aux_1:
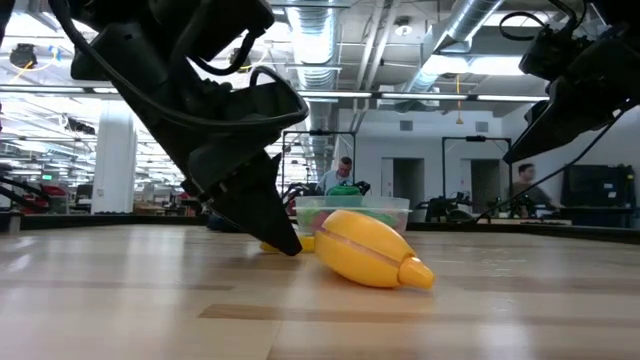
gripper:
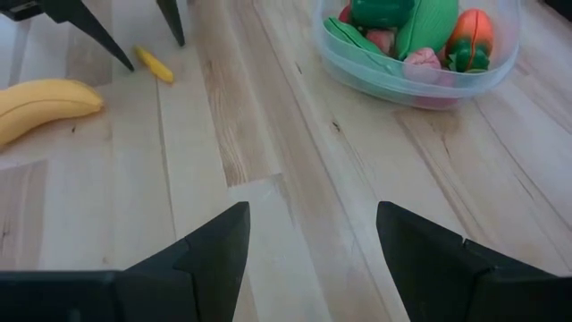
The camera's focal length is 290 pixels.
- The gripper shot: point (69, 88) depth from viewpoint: 0.245 m
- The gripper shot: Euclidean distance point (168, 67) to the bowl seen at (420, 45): 0.239 m
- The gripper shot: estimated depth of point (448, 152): 0.240 m
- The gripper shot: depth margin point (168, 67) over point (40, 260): 0.093 m
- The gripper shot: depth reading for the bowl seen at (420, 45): 0.247 m
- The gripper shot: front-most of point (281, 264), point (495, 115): Point (281, 264)
